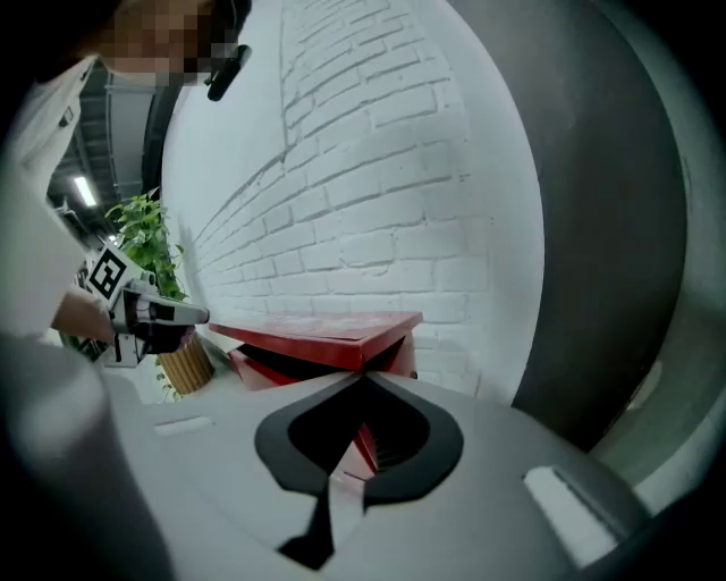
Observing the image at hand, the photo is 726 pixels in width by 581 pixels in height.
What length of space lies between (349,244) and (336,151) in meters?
0.197

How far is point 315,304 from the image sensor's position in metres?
0.447

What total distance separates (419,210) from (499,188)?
13.3cm

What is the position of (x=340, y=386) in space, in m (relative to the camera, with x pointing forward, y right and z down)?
(0.086, -0.013, 0.053)

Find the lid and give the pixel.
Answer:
[324, 330]

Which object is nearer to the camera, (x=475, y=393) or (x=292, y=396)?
(x=292, y=396)

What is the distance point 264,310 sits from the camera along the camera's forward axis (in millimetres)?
587

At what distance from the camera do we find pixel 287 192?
376 millimetres

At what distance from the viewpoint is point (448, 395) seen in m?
0.073

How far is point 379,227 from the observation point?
0.309m

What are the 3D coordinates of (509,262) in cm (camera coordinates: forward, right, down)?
(22.4, 23.1, -4.2)

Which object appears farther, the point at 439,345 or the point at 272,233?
the point at 272,233

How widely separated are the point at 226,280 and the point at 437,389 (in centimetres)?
94.9

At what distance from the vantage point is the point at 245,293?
2.059ft

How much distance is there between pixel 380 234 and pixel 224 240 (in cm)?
70.5

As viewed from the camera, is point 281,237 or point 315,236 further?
point 281,237

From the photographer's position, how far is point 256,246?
0.497m

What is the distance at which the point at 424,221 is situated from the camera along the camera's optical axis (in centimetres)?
27.0
